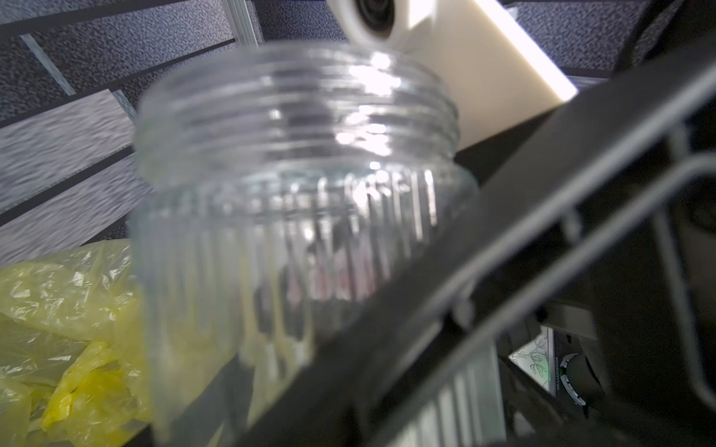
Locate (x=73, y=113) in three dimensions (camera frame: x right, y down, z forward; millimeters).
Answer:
(-444, -157, 387)

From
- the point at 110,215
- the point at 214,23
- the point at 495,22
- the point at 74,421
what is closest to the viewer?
the point at 495,22

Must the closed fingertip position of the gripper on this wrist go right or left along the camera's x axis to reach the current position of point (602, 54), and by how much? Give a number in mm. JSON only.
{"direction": "right", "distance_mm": 340}

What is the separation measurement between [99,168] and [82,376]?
0.371 m

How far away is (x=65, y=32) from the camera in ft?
1.181

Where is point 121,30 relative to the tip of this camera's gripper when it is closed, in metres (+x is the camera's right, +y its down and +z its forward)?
(-0.393, -0.344, 0.315)

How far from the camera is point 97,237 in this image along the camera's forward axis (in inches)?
17.72

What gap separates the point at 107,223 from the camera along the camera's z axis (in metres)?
0.458

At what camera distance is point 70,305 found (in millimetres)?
194

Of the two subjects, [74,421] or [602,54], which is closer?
[74,421]

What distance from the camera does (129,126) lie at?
17.77 inches

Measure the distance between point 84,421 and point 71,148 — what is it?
40.0 centimetres

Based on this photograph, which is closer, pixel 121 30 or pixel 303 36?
pixel 121 30

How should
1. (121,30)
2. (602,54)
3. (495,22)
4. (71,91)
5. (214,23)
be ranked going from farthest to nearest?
(214,23) > (121,30) > (71,91) > (602,54) > (495,22)

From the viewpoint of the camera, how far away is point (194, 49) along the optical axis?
512 millimetres

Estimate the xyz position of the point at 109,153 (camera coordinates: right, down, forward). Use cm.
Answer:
(-43.8, -11.2, 43.6)

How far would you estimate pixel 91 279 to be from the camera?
0.198 m

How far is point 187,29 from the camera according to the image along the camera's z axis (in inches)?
19.35

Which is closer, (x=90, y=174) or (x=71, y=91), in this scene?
(x=71, y=91)

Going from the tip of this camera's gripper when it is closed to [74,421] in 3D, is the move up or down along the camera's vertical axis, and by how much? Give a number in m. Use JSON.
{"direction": "down", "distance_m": 0.092}

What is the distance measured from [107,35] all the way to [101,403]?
1.625 ft

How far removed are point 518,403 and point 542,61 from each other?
0.086 m

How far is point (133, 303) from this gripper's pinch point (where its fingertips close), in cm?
22.5

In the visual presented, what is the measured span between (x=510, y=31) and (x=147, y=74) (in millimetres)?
614

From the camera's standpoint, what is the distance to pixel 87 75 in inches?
15.34

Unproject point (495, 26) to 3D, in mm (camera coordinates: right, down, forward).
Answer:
(34, -47, 65)

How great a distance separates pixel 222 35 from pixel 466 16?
677 millimetres
